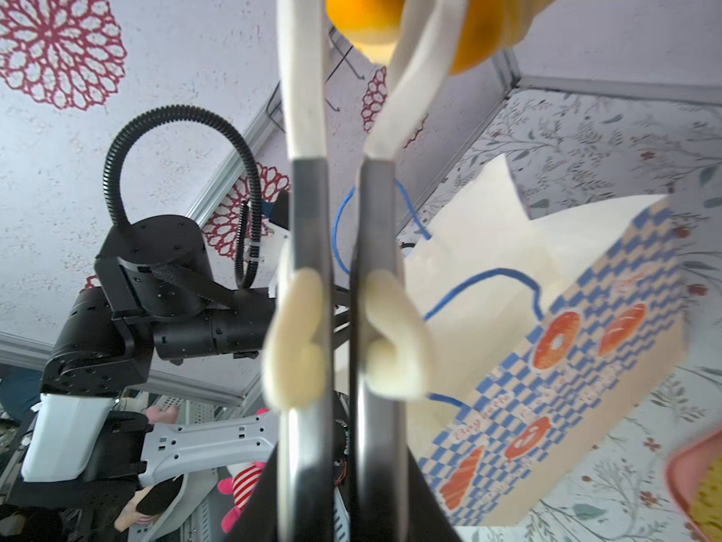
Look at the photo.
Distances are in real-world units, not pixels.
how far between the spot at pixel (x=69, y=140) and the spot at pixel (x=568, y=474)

0.799 m.

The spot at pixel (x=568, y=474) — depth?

0.380 m.

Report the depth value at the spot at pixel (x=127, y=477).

0.366 m.

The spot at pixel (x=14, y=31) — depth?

0.349 m.

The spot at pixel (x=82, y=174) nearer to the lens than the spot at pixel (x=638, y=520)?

Nope.

